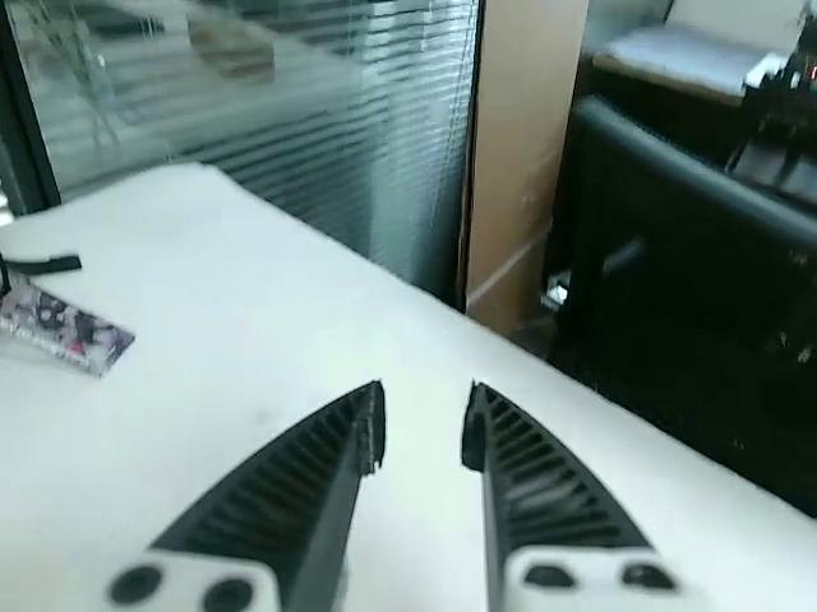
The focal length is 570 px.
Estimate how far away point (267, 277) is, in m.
0.572
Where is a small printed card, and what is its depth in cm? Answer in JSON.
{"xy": [64, 334], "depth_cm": 45.4}
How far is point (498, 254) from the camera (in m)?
1.352
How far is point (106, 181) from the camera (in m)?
0.689
